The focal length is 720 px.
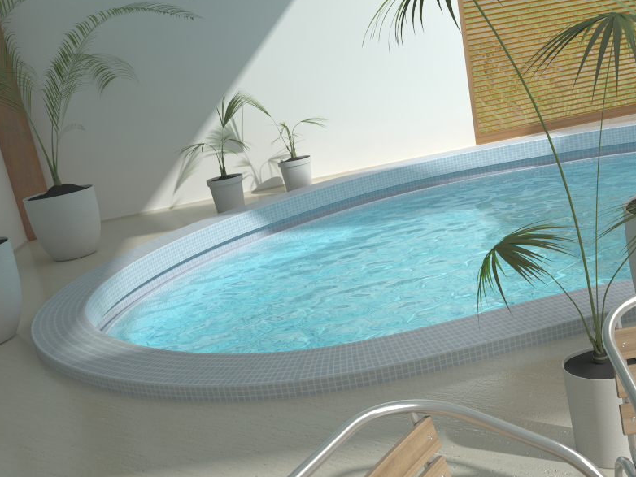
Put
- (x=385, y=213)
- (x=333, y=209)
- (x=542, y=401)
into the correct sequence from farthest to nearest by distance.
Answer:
(x=333, y=209) > (x=385, y=213) > (x=542, y=401)

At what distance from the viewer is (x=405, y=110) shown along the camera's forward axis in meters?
9.27

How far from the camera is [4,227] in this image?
798 cm

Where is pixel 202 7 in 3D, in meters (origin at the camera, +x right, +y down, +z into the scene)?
(-1.36, -2.75, 8.70)

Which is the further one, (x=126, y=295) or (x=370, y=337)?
(x=126, y=295)

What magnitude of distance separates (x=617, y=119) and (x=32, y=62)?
746 centimetres

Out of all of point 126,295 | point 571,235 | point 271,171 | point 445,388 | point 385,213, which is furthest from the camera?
point 271,171

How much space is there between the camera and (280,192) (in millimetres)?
8783

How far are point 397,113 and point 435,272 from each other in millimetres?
4258

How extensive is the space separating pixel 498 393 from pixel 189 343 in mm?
2609

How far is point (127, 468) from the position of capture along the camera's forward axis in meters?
2.89

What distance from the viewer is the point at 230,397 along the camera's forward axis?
3.31 m

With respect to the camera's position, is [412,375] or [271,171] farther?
[271,171]

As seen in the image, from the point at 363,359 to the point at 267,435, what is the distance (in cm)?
60

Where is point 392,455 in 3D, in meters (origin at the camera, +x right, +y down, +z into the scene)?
(0.14, 0.41, 1.35)

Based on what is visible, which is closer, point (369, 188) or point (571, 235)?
point (571, 235)

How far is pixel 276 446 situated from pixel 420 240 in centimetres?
386

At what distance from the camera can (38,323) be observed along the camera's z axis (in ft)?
16.0

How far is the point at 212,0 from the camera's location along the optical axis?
8.70 metres

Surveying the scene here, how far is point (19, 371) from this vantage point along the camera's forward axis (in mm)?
4257

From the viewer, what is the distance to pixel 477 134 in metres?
9.64

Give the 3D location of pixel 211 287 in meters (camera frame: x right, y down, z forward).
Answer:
(-0.91, 0.42, 6.22)

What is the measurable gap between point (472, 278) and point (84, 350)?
2.66 metres
